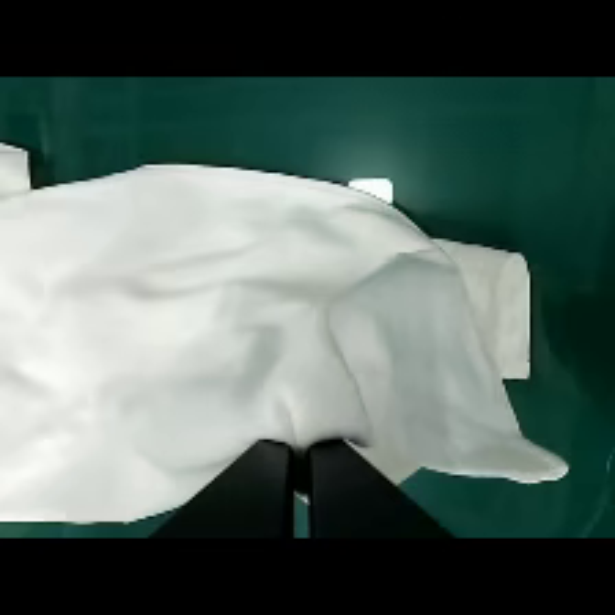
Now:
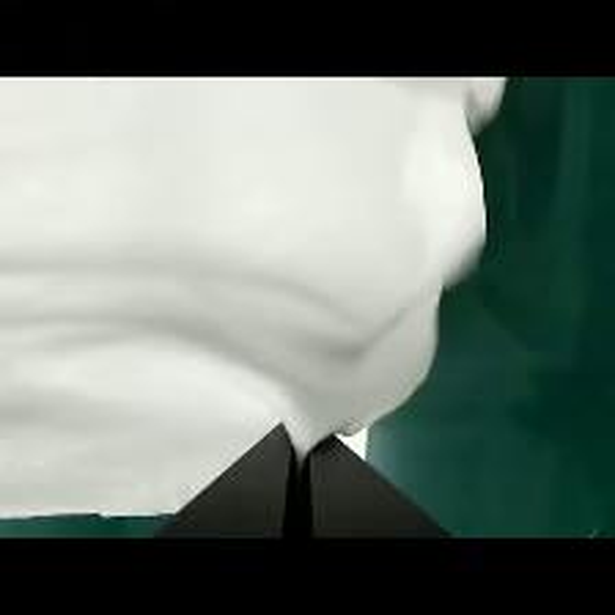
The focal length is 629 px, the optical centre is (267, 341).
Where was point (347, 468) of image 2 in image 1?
on the gripper
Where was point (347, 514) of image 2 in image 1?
on the gripper
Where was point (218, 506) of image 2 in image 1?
on the gripper
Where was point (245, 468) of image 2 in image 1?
on the gripper
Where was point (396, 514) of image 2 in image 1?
on the gripper
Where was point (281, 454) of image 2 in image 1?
on the gripper
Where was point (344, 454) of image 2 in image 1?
on the gripper
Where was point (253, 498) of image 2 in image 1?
on the gripper
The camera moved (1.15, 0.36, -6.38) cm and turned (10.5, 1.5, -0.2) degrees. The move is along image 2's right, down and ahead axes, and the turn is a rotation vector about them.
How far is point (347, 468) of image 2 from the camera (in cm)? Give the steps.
Same point in image 1: it moves with the camera, so can't triangulate
Depth by eye ≈ 13.1 cm
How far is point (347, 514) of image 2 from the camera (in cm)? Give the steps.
Same point in image 1: it moves with the camera, so can't triangulate
Depth by eye ≈ 11.1 cm
